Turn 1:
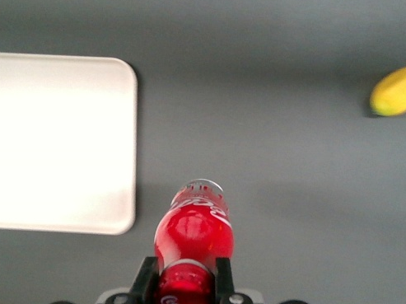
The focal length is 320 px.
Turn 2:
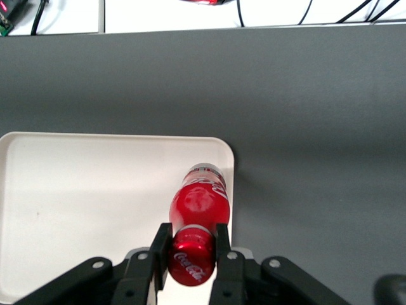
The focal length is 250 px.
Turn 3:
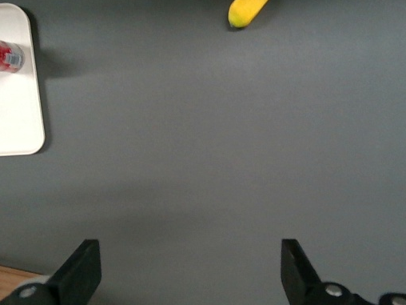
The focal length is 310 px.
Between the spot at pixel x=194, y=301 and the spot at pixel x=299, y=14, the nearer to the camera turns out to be the spot at pixel x=299, y=14.
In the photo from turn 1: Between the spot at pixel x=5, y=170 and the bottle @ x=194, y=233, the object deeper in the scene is the spot at pixel x=5, y=170.
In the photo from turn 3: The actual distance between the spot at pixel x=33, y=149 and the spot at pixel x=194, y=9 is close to 39 centimeters.
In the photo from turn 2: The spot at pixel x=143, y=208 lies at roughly 37 centimeters from the camera.
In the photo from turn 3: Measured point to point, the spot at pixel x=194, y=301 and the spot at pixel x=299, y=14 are 59 centimeters apart.
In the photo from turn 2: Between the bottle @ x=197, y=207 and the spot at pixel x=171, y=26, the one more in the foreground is the bottle @ x=197, y=207.
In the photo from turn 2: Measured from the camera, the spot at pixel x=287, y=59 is 37 centimeters away.
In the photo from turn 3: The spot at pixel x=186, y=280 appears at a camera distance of 63 centimeters.
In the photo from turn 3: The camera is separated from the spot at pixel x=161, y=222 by 61 centimeters.
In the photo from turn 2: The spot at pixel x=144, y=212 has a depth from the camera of 37 centimeters.
